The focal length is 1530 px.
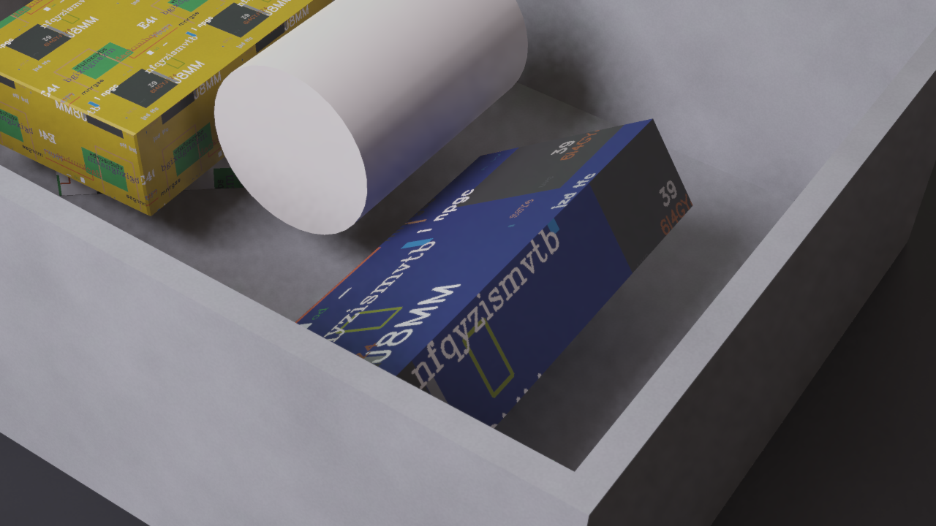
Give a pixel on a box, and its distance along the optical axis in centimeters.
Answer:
(507, 266), 49.2 centimeters

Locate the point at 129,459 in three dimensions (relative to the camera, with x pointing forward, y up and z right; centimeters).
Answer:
(49.3, -6.4, -10.9)

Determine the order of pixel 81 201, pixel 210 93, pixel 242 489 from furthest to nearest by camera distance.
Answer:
pixel 81 201, pixel 210 93, pixel 242 489

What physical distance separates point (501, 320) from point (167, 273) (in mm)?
113

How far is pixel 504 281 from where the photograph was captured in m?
0.491

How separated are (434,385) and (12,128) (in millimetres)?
235

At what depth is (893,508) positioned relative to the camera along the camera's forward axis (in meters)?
0.538

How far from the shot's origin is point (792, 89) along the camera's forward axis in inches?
24.65

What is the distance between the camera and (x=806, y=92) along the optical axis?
0.623m

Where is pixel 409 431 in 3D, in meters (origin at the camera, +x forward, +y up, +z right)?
(0.397, -0.044, -0.015)

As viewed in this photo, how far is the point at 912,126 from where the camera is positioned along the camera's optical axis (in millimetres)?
538

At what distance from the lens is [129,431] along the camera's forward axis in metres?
0.483

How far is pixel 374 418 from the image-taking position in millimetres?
403

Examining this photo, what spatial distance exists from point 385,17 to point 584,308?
13.7 cm

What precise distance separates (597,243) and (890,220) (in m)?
0.130

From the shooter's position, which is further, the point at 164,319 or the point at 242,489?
the point at 242,489

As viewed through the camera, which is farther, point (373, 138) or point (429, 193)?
point (429, 193)

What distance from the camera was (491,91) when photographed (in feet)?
1.985
